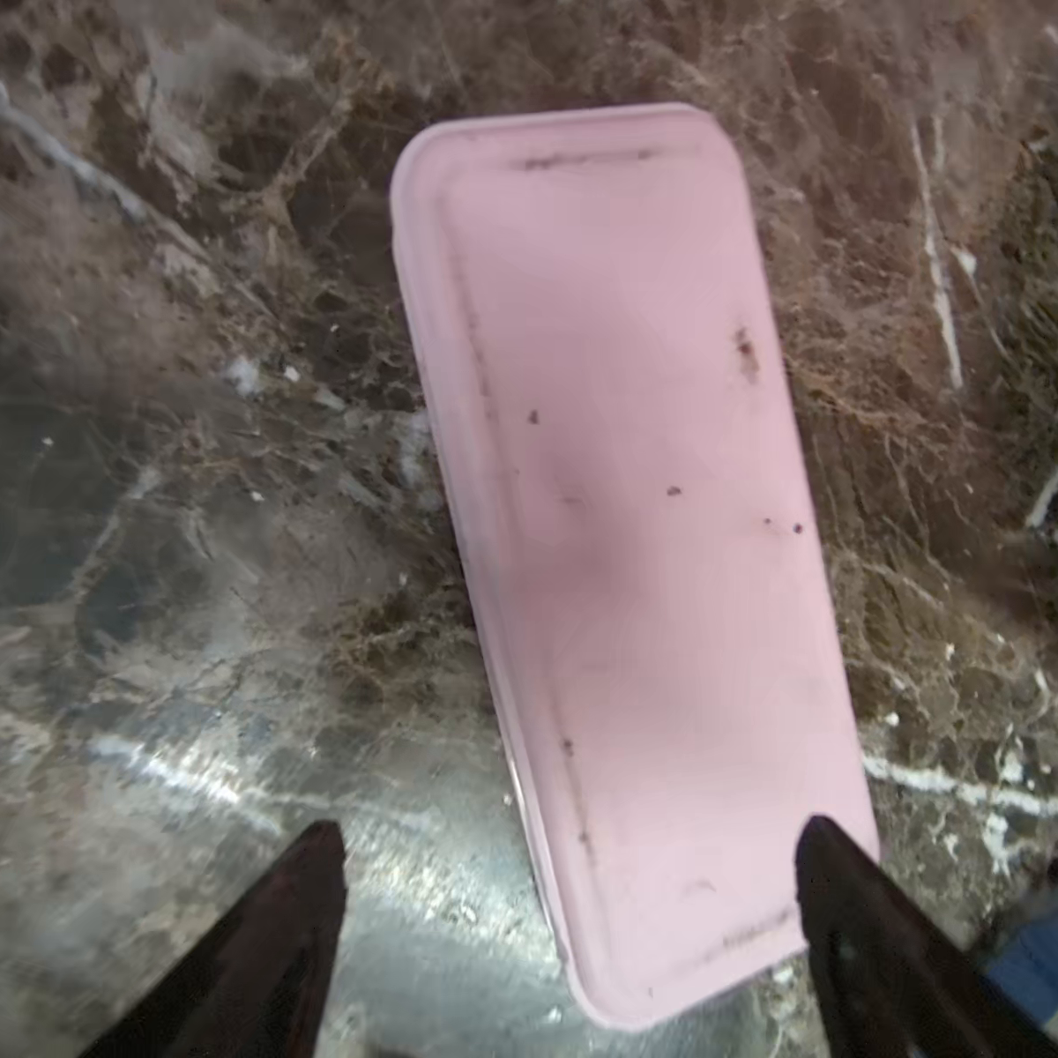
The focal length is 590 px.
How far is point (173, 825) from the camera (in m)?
0.138
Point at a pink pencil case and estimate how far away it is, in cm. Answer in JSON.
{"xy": [632, 551], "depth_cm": 13.9}
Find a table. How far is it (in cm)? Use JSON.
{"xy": [10, 458], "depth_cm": 13.1}
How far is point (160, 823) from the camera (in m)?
0.137
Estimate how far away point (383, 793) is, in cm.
15.1
